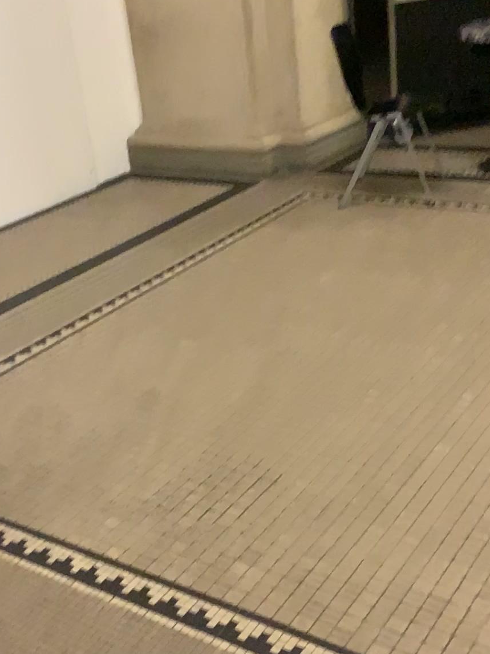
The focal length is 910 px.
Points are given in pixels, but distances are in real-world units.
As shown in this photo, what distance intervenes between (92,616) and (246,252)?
241cm

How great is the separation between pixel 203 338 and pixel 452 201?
184 centimetres

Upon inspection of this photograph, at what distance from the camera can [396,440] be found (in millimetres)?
2550

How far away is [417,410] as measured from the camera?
2.69 meters

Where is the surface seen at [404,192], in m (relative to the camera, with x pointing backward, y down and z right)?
(-4.78, -0.70, 0.84)

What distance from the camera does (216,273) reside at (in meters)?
3.95

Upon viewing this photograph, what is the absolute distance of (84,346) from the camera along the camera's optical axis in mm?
3387

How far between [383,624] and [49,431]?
132 centimetres

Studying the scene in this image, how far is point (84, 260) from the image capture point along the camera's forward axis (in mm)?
4302

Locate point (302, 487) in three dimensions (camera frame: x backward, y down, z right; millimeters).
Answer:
(-2380, 423, 151)

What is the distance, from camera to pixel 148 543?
2228 mm

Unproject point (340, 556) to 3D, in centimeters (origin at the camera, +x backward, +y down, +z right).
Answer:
(-211, 54, 22)

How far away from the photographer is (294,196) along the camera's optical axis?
4.95m

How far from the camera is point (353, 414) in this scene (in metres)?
2.71

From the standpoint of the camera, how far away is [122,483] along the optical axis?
2.49 metres
